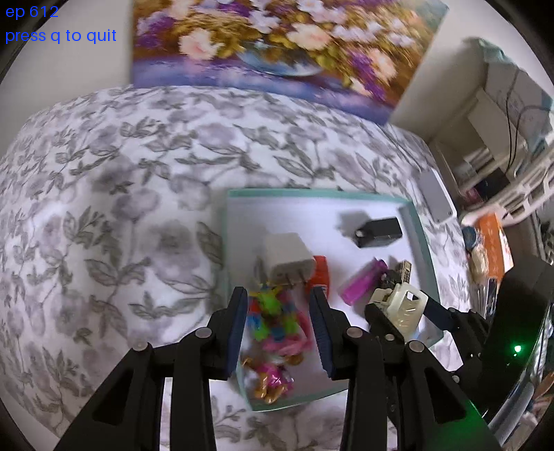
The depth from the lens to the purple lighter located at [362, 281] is 24.1cm.
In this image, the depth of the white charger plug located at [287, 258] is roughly 17.5cm.
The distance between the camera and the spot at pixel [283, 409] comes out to 17.6cm.
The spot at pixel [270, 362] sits 17.1cm from the camera.
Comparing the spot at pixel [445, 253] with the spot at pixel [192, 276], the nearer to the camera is the spot at pixel [192, 276].
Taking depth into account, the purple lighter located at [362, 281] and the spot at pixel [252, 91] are 39.2cm apart.
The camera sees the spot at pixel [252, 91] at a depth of 35.0cm.
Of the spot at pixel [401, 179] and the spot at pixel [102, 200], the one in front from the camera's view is the spot at pixel [102, 200].
